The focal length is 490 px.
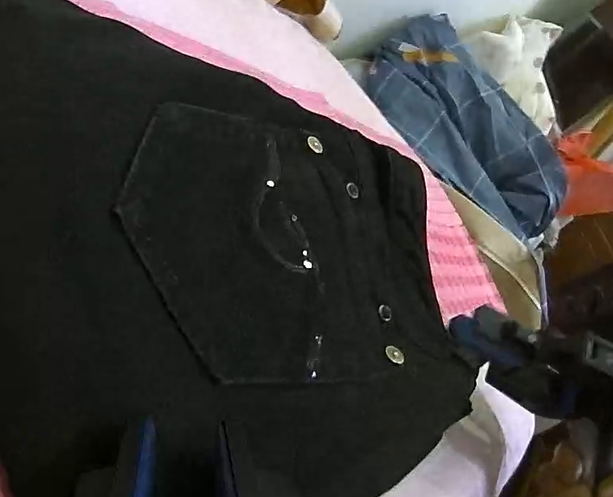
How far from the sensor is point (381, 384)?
0.669 ft

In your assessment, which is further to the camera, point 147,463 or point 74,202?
point 74,202

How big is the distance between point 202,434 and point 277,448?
0.030 m

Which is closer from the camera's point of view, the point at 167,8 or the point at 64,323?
the point at 64,323

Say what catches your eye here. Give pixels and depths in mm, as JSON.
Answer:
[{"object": "black pants", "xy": [178, 243], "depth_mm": 158}]

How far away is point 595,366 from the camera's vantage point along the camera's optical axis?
0.249 meters

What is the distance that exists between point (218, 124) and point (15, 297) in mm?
118

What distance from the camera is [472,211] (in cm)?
76.0

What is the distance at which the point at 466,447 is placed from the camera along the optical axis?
0.962 ft

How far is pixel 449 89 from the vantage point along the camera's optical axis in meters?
0.890

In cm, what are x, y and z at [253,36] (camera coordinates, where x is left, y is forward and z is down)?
(4.2, 45.3, -21.0)

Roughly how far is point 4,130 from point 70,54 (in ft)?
0.149

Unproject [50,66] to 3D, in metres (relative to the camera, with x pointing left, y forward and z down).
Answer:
(0.086, 0.148, -0.068)

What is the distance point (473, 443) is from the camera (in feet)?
0.993

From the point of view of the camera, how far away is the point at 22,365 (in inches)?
4.10

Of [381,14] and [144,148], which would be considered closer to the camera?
[144,148]

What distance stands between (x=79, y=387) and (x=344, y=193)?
176 millimetres

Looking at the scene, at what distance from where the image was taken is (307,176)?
23.4 centimetres
